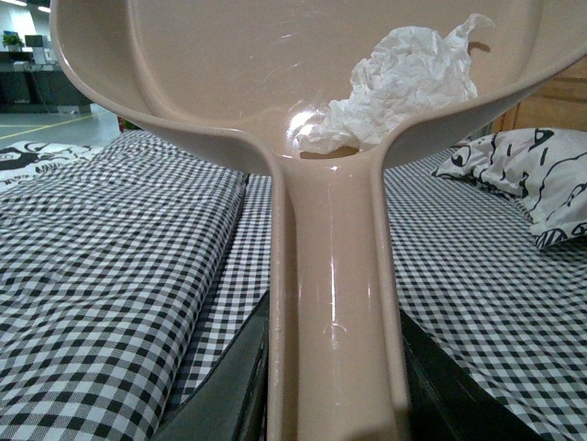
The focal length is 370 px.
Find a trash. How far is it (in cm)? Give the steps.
Location: (393, 88)
Endpoints: (288, 134), (467, 47)
Size in pixels = √((467 − 288)² + (134 − 47)²) = 199 px
Actual size ≈ 8.6 cm
Depth = focal length × actual size ÷ size in pixels = 370 × 8.6 ÷ 199 = 16.0 cm
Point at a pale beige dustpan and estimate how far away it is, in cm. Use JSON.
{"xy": [229, 74], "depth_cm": 18.3}
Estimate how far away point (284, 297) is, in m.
0.080
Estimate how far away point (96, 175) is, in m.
0.892
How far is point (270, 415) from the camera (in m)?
0.070
